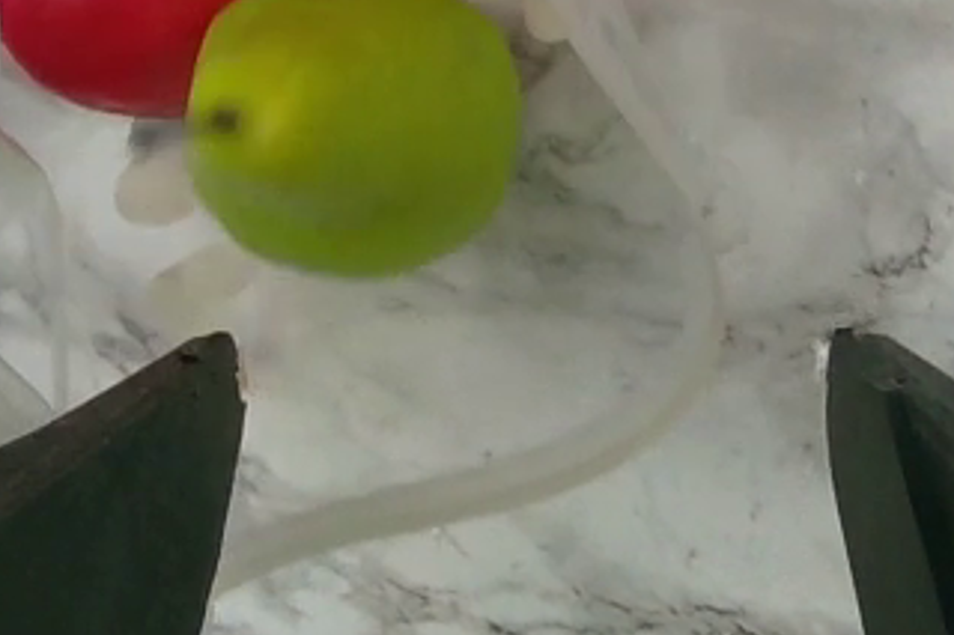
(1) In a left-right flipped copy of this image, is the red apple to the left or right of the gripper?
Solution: Right.
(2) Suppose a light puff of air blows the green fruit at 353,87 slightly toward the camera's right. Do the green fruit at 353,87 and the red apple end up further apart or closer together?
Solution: Further apart.
